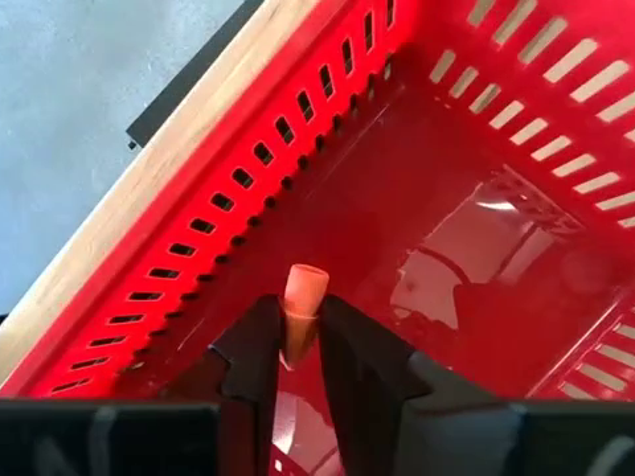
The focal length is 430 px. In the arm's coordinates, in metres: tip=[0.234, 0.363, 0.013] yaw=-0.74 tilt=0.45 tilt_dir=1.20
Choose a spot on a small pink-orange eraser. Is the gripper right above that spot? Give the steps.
Small pink-orange eraser: at (302, 304)
Spot straight below the gripper: (305, 316)
Error right in the image ≈ 0.000 m
Error up in the image ≈ 0.004 m
Image right, in the arm's axes = (cos(yaw), sin(yaw)) = (cos(-0.74), sin(-0.74)) = (0.738, -0.674)
Image up, in the arm's axes = (-sin(yaw), cos(yaw)) = (0.674, 0.738)
Move = error right * image right + error up * image up = 0.000 * (0.738, -0.674) + 0.004 * (0.674, 0.738) = (0.003, 0.003) m
New position = tip + move = (0.234, 0.363) + (0.003, 0.003) = (0.237, 0.366) m
Length of the move = sqrt(0.003^2 + 0.003^2) = 0.004 m
Lined up (within 0.02 m)? 0.004 < 0.02, so yes
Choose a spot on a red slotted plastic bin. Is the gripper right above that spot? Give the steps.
Red slotted plastic bin: at (475, 198)
Spot straight below the gripper: (305, 316)
Error right in the image ≈ 0.047 m
Error up in the image ≈ 0.033 m
Image right, in the arm's axes = (cos(yaw), sin(yaw)) = (cos(-0.74), sin(-0.74)) = (0.738, -0.674)
Image up, in the arm's axes = (-sin(yaw), cos(yaw)) = (0.674, 0.738)
Move = error right * image right + error up * image up = 0.047 * (0.738, -0.674) + 0.033 * (0.674, 0.738) = (0.057, -0.007) m
New position = tip + move = (0.234, 0.363) + (0.057, -0.007) = (0.291, 0.356) m
Length of the move = sqrt(0.057^2 + (-0.007)^2) = 0.057 m
Lined up (within 0.02 m)? 0.057 >= 0.02, so no
